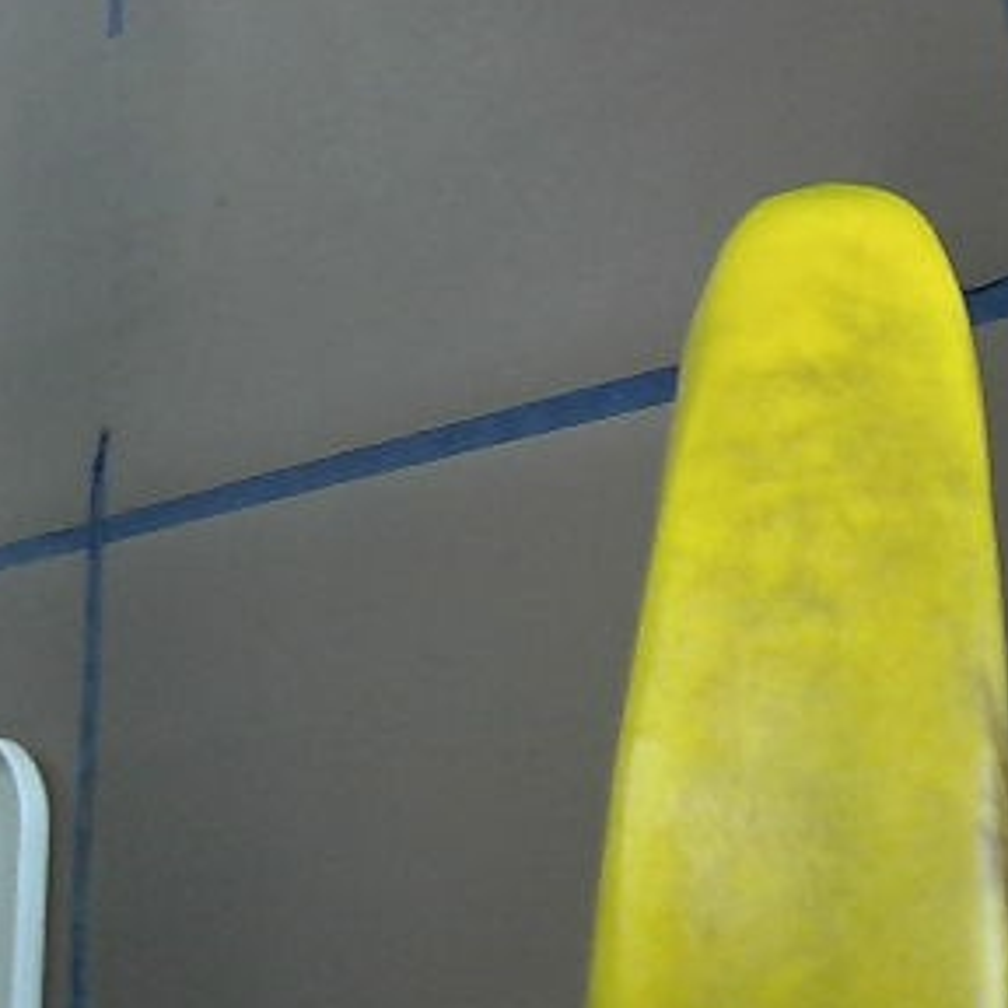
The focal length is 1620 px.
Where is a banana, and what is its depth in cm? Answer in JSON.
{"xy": [799, 992], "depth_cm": 12.1}
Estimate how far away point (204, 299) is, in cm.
58.9
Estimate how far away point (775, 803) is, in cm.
12.8
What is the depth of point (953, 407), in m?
0.153
